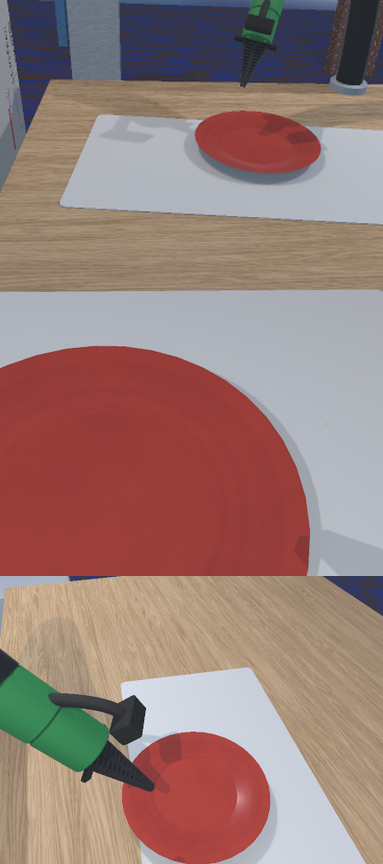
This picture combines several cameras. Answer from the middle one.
Query: Using depth, how far is the plate located at [120, 495] from point [263, 475]? Use cm.
Result: 8.9 cm.
Query: In this picture, how far from the camera is the plate located at [120, 495]? Use cm.
Result: 20.2 cm.
Query: I'd like the distance from the camera to point [373, 489]. Use cm.
Result: 22.8 cm.
Query: Which is closer: point [189, 489], point [195, 377]?
Result: Point [189, 489].
Query: How far does point [263, 475] lie from the point of view of this shot? Use cm.
Result: 20.9 cm.
Query: For this image, is point [299, 352] less than 67 cm away from the camera?
Result: Yes.
